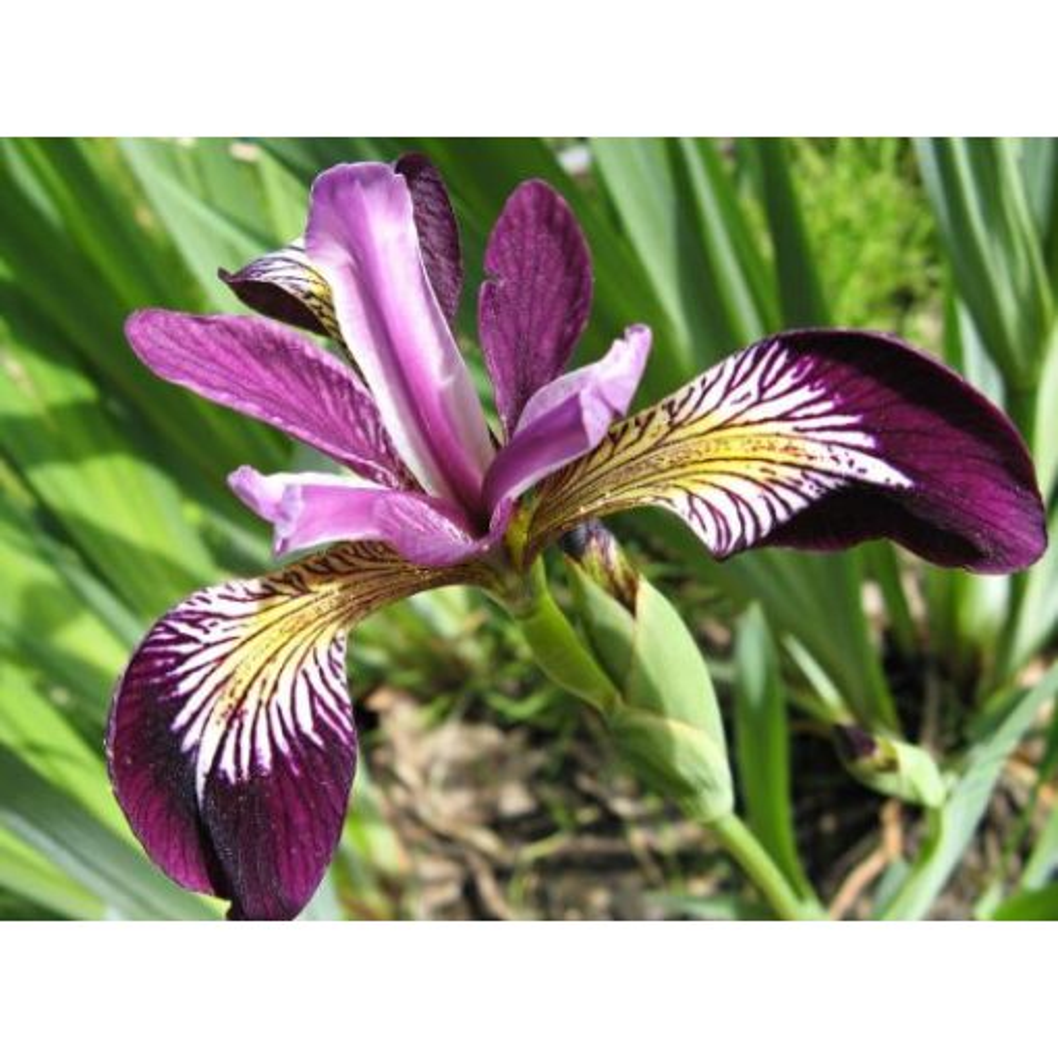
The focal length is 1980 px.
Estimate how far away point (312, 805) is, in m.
0.188
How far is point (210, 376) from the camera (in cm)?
19.0
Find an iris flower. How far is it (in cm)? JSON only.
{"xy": [482, 488], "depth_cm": 19.5}
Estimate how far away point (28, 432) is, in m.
0.277
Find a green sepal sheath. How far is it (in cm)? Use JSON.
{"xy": [658, 695], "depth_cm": 20.1}
